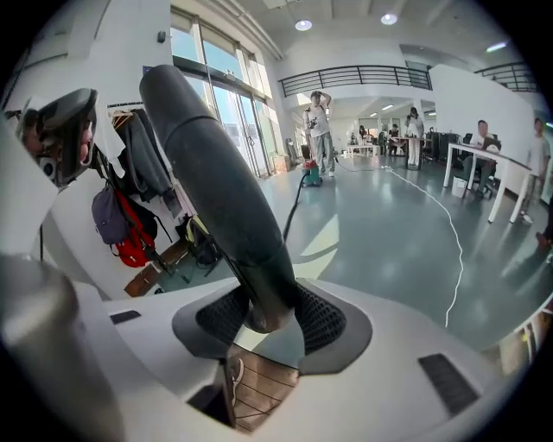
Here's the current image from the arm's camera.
what is distance of the spot at (266, 161) to the camera

roughly 12.4 feet

Is the little vacuum cleaner or is the spot at (368, 124) the farther one from the camera?

the spot at (368, 124)

